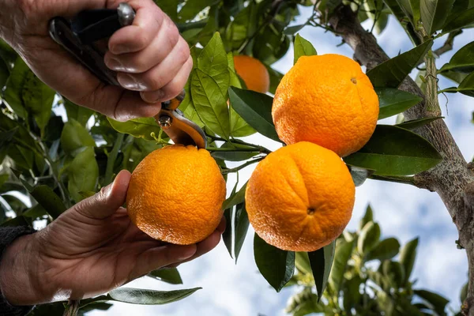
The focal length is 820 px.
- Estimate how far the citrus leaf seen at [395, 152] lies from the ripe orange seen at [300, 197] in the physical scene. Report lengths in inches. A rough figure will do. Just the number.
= 4
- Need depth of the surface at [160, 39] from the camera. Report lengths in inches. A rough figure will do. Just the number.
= 25
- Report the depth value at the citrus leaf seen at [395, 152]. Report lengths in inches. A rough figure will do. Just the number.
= 25
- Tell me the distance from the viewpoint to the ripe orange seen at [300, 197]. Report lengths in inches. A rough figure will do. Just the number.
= 23
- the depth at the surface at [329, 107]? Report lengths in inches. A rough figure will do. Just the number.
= 24
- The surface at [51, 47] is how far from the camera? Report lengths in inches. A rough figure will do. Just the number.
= 27
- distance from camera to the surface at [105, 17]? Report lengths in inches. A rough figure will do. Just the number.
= 24
